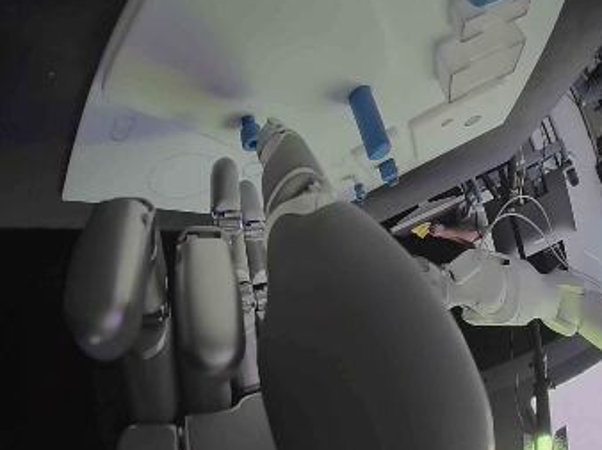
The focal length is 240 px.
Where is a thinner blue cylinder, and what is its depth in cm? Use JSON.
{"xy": [362, 102], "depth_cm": 13.9}
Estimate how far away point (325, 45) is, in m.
0.114
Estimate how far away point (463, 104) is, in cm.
19.3
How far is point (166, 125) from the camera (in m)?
0.123
